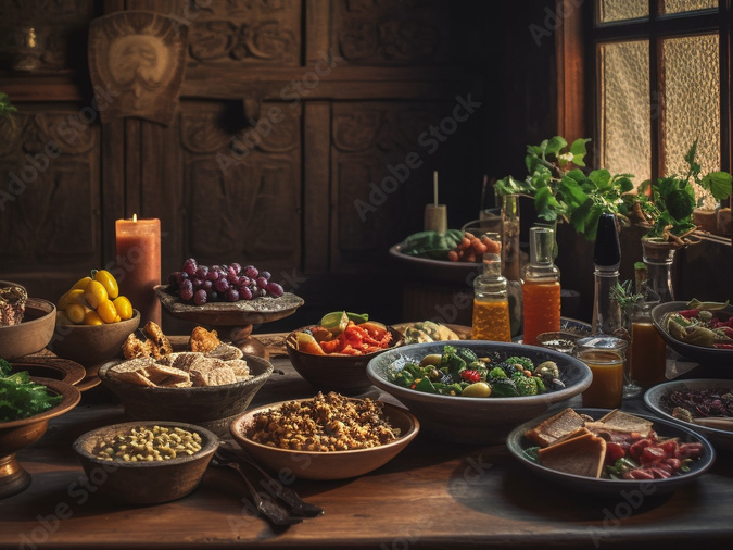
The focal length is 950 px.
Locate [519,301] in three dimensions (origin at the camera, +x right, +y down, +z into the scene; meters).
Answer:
(0.45, 0.08, 2.81)

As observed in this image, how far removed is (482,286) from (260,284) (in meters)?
0.61

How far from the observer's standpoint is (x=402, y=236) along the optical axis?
5547 millimetres

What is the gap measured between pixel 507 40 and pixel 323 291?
67.7 inches

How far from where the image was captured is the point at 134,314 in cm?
244

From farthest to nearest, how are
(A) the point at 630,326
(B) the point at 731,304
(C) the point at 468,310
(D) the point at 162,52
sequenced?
1. (D) the point at 162,52
2. (C) the point at 468,310
3. (B) the point at 731,304
4. (A) the point at 630,326

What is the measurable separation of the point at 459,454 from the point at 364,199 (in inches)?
139

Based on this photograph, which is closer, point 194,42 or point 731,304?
point 731,304

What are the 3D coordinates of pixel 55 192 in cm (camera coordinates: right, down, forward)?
(-172, -45, 522)

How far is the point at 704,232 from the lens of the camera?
3.33 m

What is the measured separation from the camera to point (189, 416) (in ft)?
6.68

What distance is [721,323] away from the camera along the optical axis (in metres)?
2.58

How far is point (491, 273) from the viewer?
99.6 inches

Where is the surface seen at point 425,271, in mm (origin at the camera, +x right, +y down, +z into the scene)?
(265, -17, 4313)

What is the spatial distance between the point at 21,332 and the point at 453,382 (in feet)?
3.17

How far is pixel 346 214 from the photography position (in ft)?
18.0

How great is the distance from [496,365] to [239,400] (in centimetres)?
60

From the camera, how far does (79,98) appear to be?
5159 mm

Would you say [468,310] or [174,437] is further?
[468,310]

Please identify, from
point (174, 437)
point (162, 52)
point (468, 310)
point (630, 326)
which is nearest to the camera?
point (174, 437)

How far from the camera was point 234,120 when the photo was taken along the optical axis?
17.5 feet

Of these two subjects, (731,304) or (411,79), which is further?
(411,79)

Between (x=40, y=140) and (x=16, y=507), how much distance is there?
3799mm
